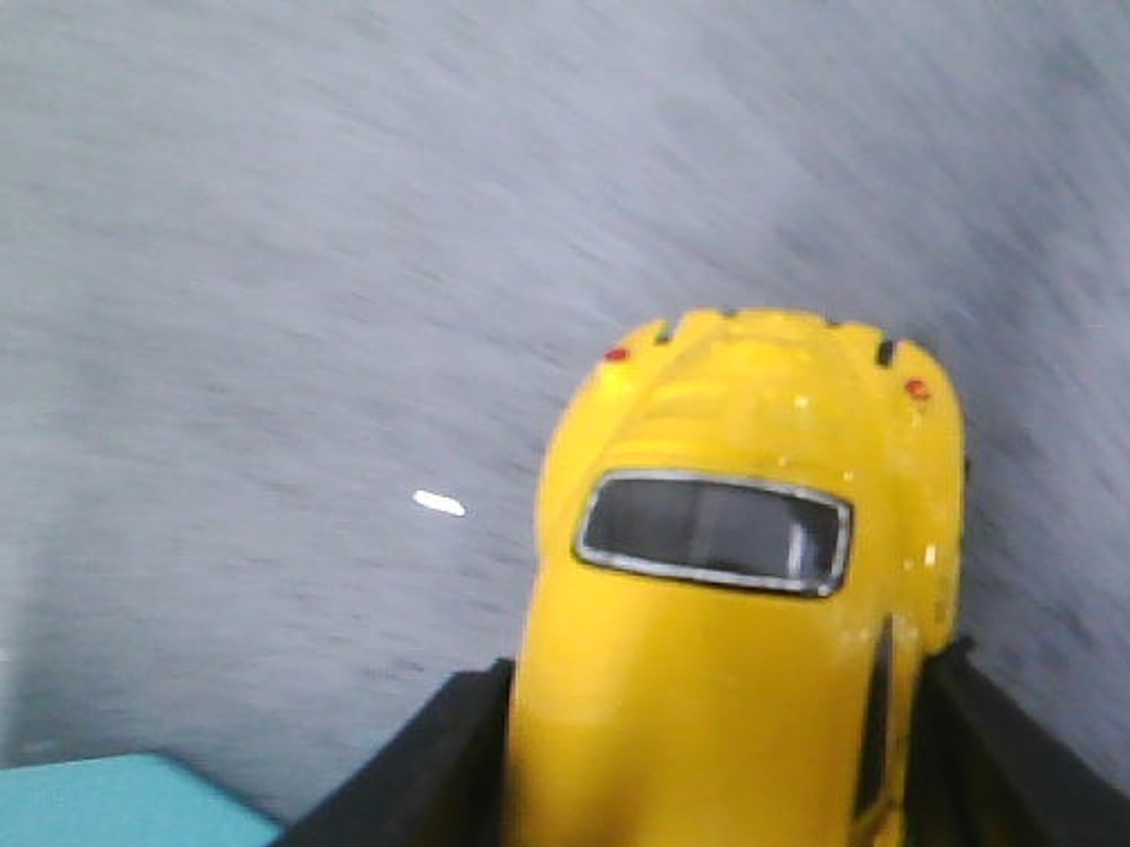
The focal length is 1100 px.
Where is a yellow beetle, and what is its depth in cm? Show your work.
Position in the image: (752, 494)
Edge pixels: (517, 676), (909, 721)
Apparent size = sqrt((909 - 517)^2 + (721 - 676)^2) = 395 px
Real size ≈ 4.0 cm
Depth = focal length * real size / apparent size = 1100 * 4.0 / 395 = 11.1 cm
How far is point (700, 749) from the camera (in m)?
0.101
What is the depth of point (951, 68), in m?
0.204
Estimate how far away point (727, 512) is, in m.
0.107
